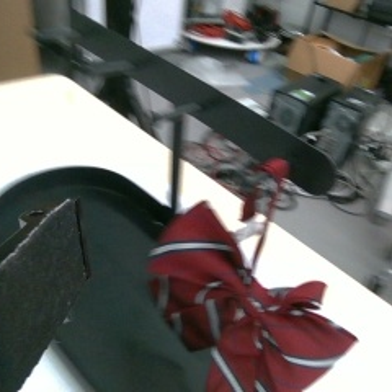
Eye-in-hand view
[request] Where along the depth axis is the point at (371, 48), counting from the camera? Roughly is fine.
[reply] 109 inches
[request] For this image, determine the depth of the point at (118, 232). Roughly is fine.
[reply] 15 inches
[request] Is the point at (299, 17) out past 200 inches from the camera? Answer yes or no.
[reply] no
